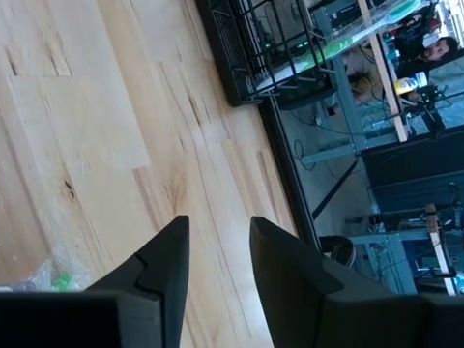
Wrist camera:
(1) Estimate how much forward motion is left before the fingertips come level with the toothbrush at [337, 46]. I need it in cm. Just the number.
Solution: 27.0
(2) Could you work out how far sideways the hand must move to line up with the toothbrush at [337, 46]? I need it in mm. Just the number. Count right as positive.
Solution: +148
